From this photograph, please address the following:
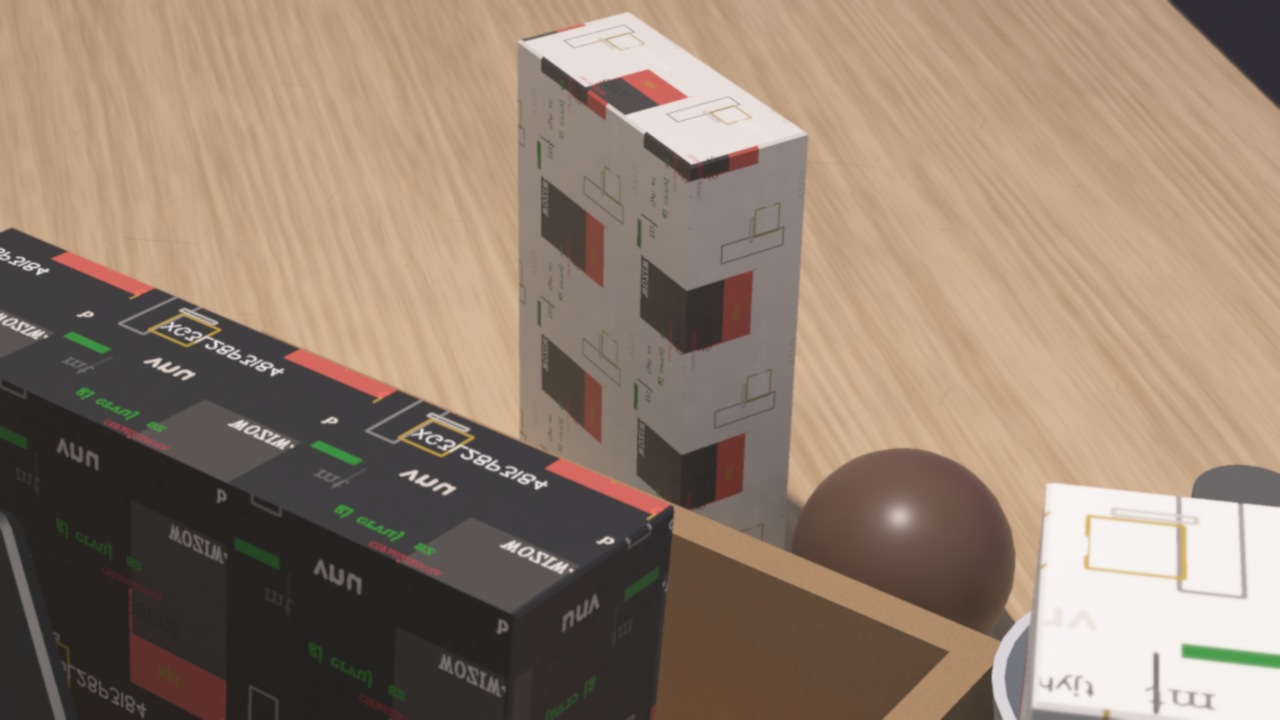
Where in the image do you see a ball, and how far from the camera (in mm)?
(913, 534), 766 mm

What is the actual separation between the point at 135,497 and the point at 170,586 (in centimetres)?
2.1

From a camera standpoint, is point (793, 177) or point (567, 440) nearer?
point (793, 177)

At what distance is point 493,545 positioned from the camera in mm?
555

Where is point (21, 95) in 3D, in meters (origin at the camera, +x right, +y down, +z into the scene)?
(-0.258, -0.110, 1.119)

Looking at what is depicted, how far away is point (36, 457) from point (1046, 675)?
0.978 feet

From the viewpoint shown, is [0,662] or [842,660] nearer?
[0,662]

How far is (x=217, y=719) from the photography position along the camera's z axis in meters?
0.60

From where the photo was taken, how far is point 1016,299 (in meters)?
0.99

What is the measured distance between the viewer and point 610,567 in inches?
21.96

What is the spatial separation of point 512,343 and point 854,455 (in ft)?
0.45

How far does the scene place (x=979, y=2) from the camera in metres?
1.22

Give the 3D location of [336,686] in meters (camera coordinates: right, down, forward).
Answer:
(-0.065, 0.070, 0.571)

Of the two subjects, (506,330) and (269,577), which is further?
(506,330)

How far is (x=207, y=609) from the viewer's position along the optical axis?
58.7cm

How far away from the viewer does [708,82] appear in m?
0.78

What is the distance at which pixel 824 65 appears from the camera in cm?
115.7

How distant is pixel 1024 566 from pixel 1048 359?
12.6cm
